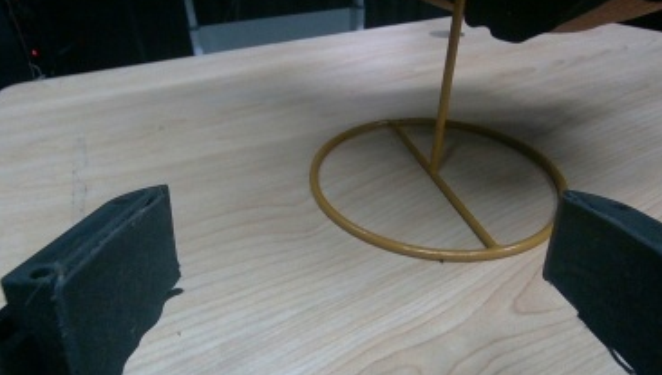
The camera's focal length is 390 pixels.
Guess how far pixel 75,60 is from the lens. -> About 164.8 cm.
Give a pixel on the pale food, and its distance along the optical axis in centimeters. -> This photo doesn't show any pale food.
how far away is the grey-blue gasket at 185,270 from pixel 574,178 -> This photo doesn't show any grey-blue gasket.
If I'm looking through this camera, how far away is the stand at 440,191? -> I'd estimate 24.7 cm.
Report the depth value at pixel 234,328. -> Around 16.6 cm.
